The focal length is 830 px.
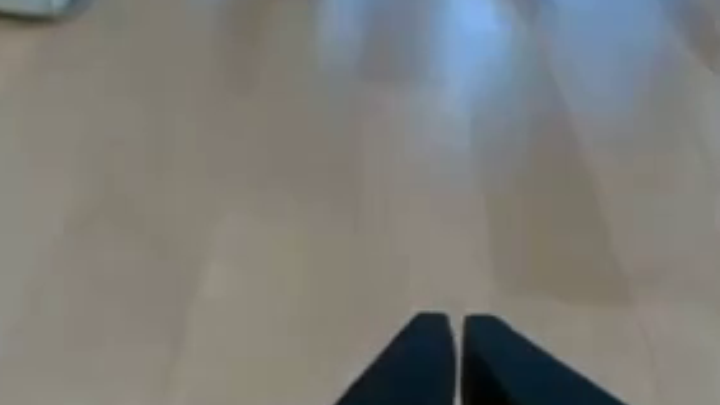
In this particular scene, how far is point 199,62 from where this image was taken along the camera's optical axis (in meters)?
0.35

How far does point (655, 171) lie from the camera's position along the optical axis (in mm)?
331

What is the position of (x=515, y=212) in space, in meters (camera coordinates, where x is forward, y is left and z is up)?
(0.293, -0.055, -0.004)

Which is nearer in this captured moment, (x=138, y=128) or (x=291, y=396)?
(x=291, y=396)

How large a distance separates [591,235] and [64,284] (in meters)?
0.17

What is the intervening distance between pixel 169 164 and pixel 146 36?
0.10 metres

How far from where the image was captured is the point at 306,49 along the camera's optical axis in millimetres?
371

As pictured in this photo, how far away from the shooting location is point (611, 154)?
33.7 centimetres

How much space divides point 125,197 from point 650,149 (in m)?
0.21

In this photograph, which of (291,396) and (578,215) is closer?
(291,396)

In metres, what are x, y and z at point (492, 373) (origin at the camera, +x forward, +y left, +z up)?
(0.085, -0.014, -0.018)

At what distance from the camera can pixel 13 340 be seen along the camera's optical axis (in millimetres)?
218

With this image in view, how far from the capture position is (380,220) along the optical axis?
0.911 ft

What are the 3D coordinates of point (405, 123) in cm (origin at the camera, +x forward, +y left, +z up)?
(33.1, -1.8, 3.1)

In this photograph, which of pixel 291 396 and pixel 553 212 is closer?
pixel 291 396

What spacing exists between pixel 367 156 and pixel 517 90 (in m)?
0.10

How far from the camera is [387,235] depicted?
272 millimetres

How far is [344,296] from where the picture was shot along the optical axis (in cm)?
24.7

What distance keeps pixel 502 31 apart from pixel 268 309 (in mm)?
238

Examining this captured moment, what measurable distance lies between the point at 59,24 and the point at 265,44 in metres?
0.09

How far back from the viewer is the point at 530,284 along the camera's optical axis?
0.26 m
